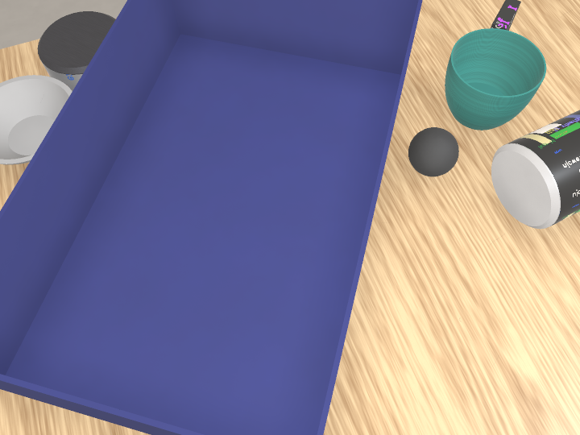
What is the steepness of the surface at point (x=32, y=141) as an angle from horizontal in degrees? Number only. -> 0
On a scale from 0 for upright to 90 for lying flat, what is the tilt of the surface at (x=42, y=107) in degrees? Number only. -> 46
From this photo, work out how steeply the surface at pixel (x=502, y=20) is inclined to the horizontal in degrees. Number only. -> 0
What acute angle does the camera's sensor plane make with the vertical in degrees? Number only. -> 61
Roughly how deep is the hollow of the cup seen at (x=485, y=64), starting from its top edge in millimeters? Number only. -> 56
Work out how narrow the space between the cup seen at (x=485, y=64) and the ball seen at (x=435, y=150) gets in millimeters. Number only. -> 27
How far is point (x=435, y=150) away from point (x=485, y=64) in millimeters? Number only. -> 130
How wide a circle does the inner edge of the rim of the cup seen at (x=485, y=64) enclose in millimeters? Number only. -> 77
